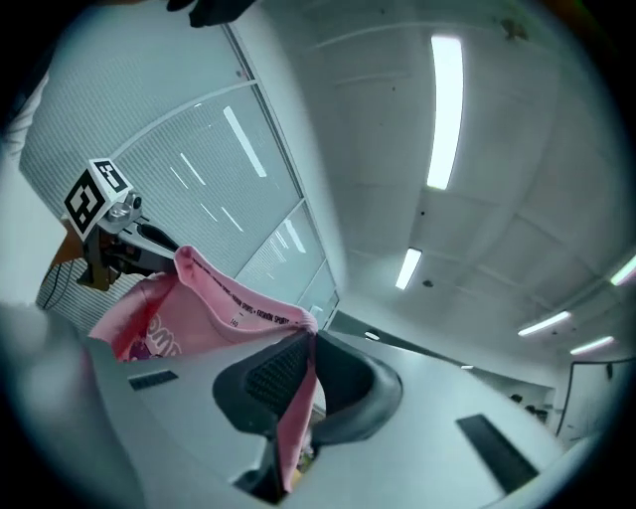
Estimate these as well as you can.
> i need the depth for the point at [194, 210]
72.7 cm
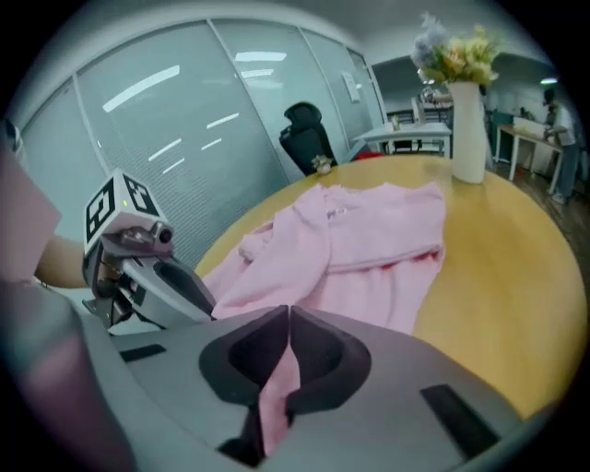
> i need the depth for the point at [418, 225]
16.0 cm
